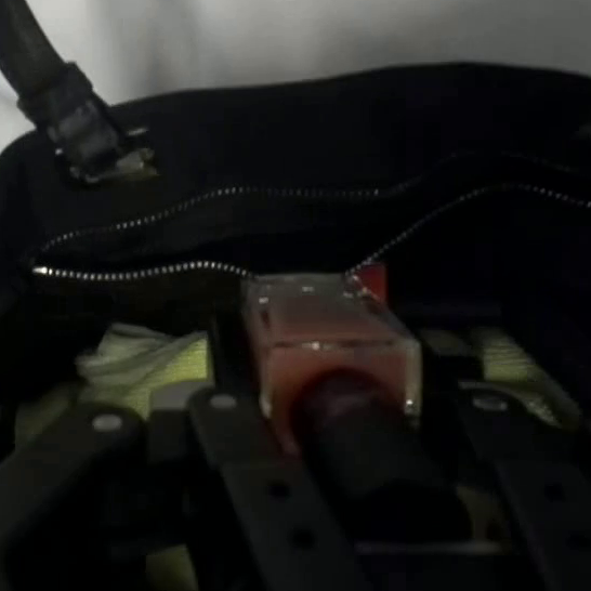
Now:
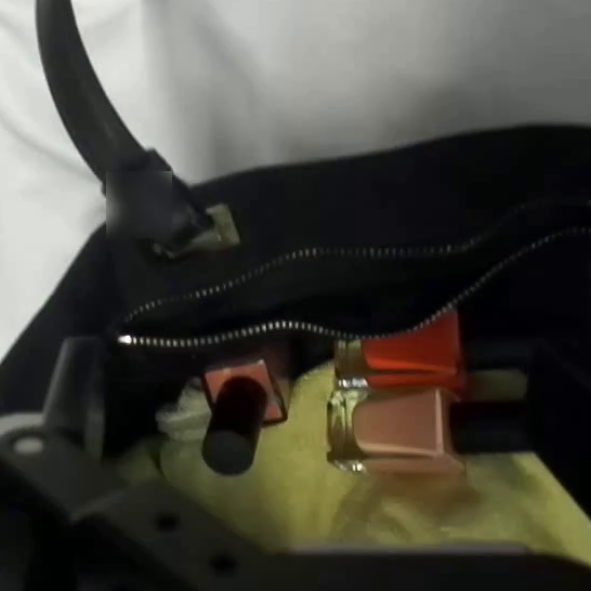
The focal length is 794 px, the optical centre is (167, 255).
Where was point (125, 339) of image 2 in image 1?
[40, 270]
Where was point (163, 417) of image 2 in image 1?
[83, 361]
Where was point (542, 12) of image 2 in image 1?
out of view
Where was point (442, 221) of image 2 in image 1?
[370, 163]
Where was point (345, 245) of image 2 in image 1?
[272, 184]
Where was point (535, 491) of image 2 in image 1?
hidden
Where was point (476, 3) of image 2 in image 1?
out of view
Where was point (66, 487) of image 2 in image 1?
on the gripper
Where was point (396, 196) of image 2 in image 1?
[325, 132]
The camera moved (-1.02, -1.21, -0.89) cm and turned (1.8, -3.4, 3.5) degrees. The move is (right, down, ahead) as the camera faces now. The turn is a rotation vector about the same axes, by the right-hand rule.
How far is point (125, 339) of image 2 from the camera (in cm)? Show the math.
Same point in image 1: (40, 270)
Lens distortion: small
Without the rotation = (40, 270) rotated by (-1.8, 3.4, -3.5) degrees = (90, 301)
Disparity in y = 301 - 339 = -38 px
Pixels from centre = 301 - 255 = 46 px
Depth = (focal length · move down - pixels from centre · move ahead) / disparity = (794 · (-1.21) - 46 · (-0.89)) / (-38) = (-960.74 - (-40.94)) / (-38) = -919.8 / (-38) = 24.2 cm
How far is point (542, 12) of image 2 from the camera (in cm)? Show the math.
Same point in image 1: out of view, so can't triangulate
Depth by eye ≈ 25.7 cm
